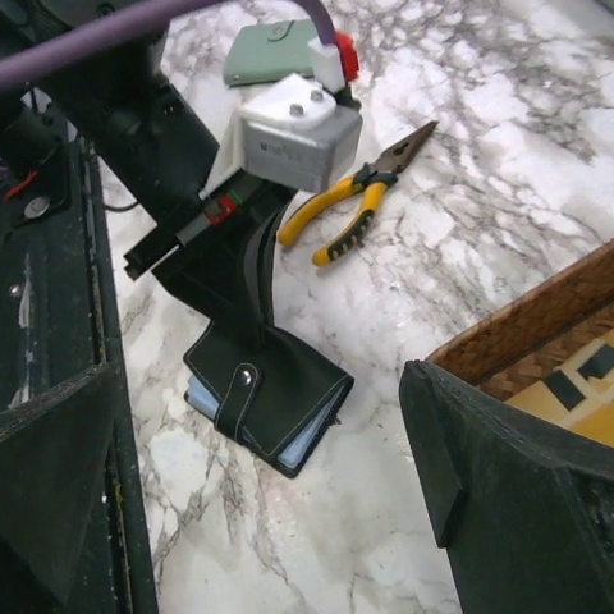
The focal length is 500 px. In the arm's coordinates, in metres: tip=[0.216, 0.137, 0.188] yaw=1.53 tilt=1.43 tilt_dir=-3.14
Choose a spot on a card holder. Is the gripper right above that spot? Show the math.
Card holder: pixel (276, 384)
Going straight down, the gripper lands at: (361, 494)
Error right in the picture ~ -0.045 m
Error up in the picture ~ 0.068 m
Picture right, in the arm's axes = (cos(yaw), sin(yaw)) = (cos(1.53), sin(1.53)) = (0.041, 0.999)
Picture up, in the arm's axes = (-sin(yaw), cos(yaw)) = (-0.999, 0.041)
Move = error right * picture right + error up * picture up = -0.045 * (0.041, 0.999) + 0.068 * (-0.999, 0.041) = (-0.070, -0.042) m
New position = tip + move = (0.216, 0.137) + (-0.070, -0.042) = (0.146, 0.095) m
Distance to move = sqrt((-0.070)**2 + (-0.042)**2) = 0.082 m
Lined up (within 0.02 m)? 0.082 >= 0.02, so no
